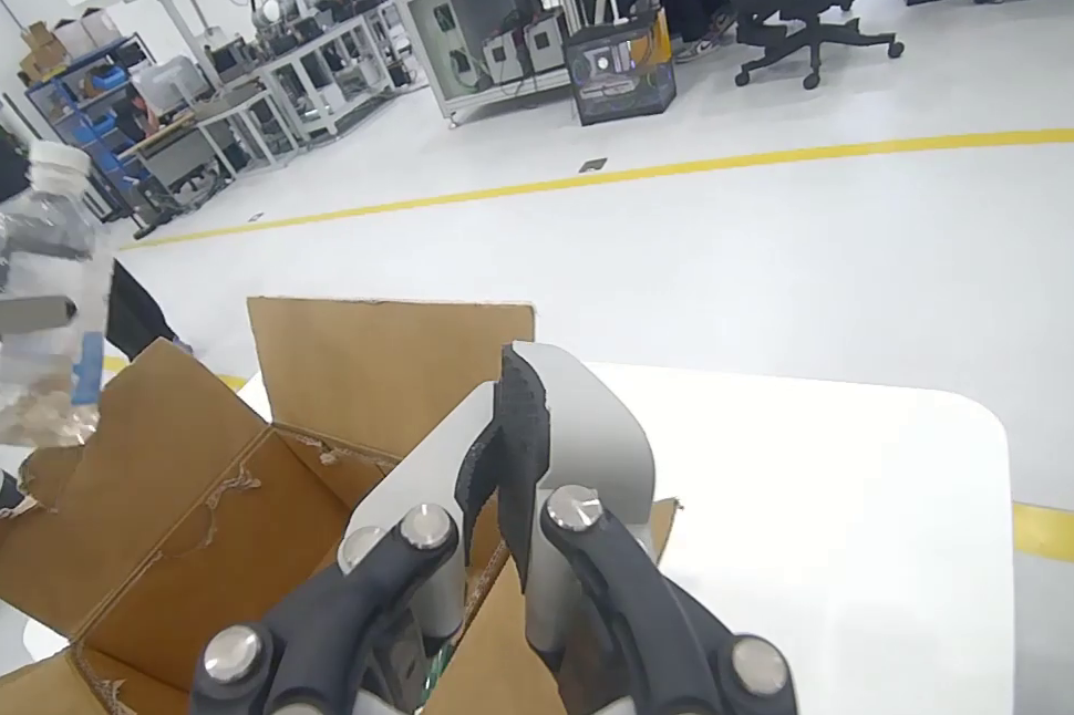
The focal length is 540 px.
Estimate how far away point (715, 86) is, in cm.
261.7
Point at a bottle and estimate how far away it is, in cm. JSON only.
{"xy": [32, 384], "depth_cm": 29.5}
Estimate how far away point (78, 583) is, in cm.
40.1
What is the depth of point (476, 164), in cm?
299.8
